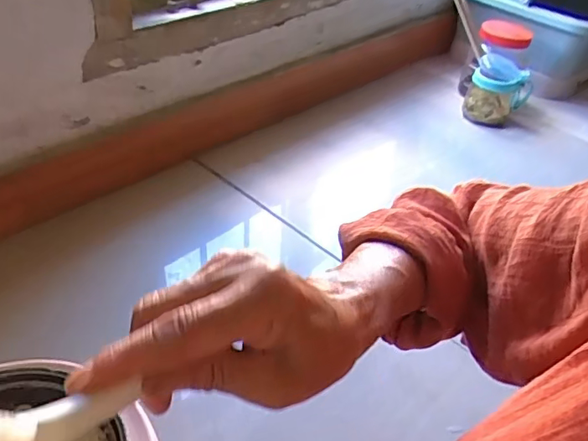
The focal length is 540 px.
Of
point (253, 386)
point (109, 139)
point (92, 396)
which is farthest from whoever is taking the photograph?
point (109, 139)

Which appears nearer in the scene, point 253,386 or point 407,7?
point 253,386

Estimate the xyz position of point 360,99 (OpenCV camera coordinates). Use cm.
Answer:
(13.2, -24.0, 107.0)

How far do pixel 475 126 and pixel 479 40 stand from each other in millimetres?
192

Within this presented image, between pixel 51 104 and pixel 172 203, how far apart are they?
229mm

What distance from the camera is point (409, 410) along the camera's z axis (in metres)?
0.534

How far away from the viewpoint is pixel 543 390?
0.818 ft

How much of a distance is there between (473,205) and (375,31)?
78.1 centimetres

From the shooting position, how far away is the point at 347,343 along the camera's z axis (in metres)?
0.250

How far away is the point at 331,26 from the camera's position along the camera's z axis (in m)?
0.984

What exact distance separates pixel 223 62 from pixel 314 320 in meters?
0.673

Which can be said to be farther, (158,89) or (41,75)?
(158,89)

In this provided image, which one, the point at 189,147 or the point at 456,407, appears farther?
the point at 189,147

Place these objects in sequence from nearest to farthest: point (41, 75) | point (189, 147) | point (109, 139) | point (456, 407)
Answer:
point (456, 407) → point (41, 75) → point (109, 139) → point (189, 147)

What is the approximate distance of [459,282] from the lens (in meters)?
0.357

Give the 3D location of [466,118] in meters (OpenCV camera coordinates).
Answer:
(0.337, -0.200, 1.058)

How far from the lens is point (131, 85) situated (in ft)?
2.368

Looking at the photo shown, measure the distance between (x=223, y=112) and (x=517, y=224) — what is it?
0.630 meters

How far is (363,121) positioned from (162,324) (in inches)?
33.25

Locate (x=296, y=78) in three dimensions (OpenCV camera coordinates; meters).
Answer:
(0.005, -0.255, 0.971)

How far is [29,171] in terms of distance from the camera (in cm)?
67.2

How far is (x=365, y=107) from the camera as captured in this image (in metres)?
1.054

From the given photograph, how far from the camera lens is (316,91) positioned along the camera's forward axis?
40.28 inches
